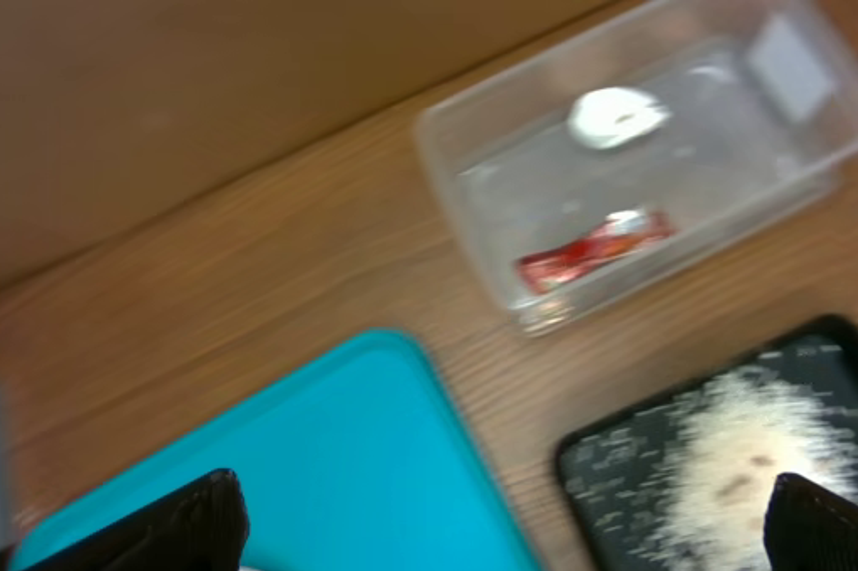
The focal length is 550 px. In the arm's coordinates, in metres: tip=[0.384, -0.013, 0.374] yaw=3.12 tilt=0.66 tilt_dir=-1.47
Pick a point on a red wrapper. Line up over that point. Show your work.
Red wrapper: pixel (629, 229)
Going straight down, the gripper lands at: (544, 444)
Gap right in the picture ≈ 0.077 m
Gap up in the picture ≈ 0.187 m
Picture right, in the arm's axes = (cos(yaw), sin(yaw)) = (cos(3.12), sin(3.12)) = (-1.000, 0.022)
Picture up, in the arm's axes = (-sin(yaw), cos(yaw)) = (-0.022, -1.000)
Move = gap right · picture right + gap up · picture up = 0.077 · (-1.000, 0.022) + 0.187 · (-0.022, -1.000) = (-0.081, -0.185) m
New position = tip + move = (0.384, -0.013) + (-0.081, -0.185) = (0.303, -0.198) m
Length of the move = √((-0.081)² + (-0.185)²) = 0.202 m
Lined up before moving (within 0.02 m)? 0.202 ≥ 0.02, so no
